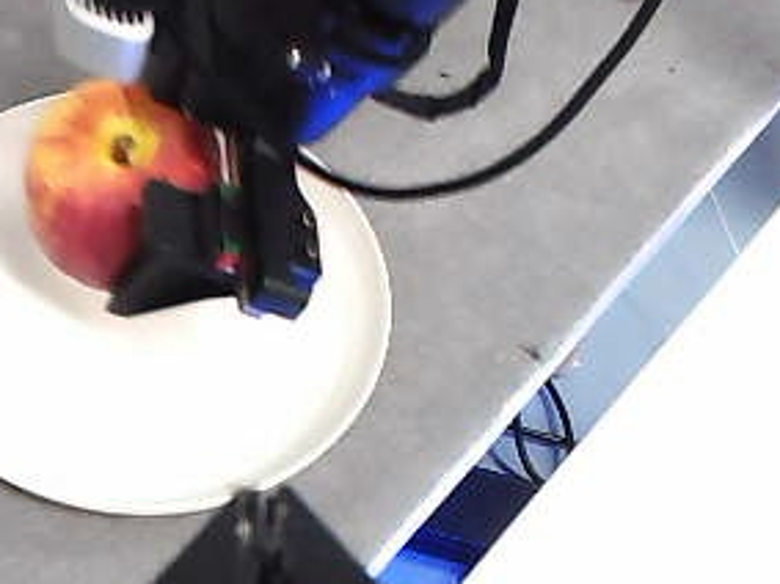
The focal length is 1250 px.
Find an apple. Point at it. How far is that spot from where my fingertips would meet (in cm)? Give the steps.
Where the fingertips would meet: pixel (273, 577), depth ≈ 12.3 cm
Apple: pixel (111, 139), depth ≈ 42.2 cm
Ahead = object depth − fingertip depth = 42.2 − 12.3 = 29.9 cm
Right of the fingertips ≈ -5.2 cm
Down from the fingertips ≈ -7.6 cm
Straight-line distance = √(ahead² + right² + down²) = √(29.9² + (-5.2)² + (-7.6)²) = 31.3 cm
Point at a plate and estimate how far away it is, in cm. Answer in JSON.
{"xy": [172, 411], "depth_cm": 47.4}
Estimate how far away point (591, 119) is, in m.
0.61
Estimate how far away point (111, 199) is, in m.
0.42
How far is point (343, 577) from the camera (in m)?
0.11
